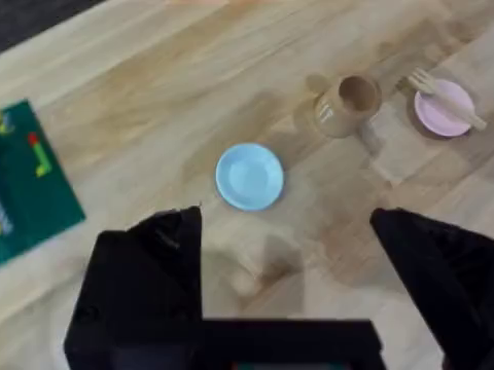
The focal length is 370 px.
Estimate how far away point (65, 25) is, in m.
0.474
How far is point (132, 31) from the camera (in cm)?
48.1
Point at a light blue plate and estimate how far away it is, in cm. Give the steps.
Pixel: (249, 169)
Endpoints: (215, 176), (283, 176)
Apparent span = 283 - 215 = 68 px
Physical span ≈ 7.9 cm
Distance = focal length × physical span / apparent span = 370 × 7.9 / 68 = 43.0 cm
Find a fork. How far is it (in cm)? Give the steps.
Pixel: (423, 81)
Endpoints: (412, 73), (484, 127)
Apparent span = √((484 - 412)² + (127 - 73)²) = 90 px
Physical span ≈ 11.1 cm
Distance = focal length × physical span / apparent span = 370 × 11.1 / 90 = 45.6 cm
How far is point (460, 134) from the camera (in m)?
0.470
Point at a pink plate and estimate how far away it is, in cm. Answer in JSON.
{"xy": [438, 119], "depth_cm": 48.0}
